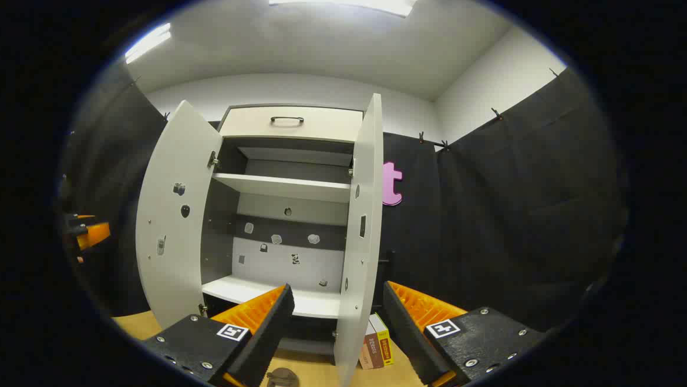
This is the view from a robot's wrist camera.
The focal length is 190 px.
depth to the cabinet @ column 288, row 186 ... 61cm
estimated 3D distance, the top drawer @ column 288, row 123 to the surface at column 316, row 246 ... 58cm
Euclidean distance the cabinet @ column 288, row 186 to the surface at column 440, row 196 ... 96cm
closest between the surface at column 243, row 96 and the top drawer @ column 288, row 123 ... the top drawer @ column 288, row 123
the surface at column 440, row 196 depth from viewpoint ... 111cm
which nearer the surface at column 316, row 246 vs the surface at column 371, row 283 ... the surface at column 371, row 283
